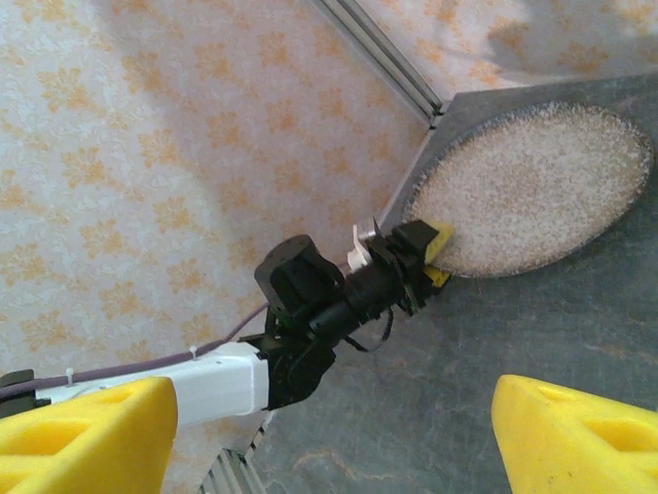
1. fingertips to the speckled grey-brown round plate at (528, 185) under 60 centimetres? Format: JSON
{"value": true}
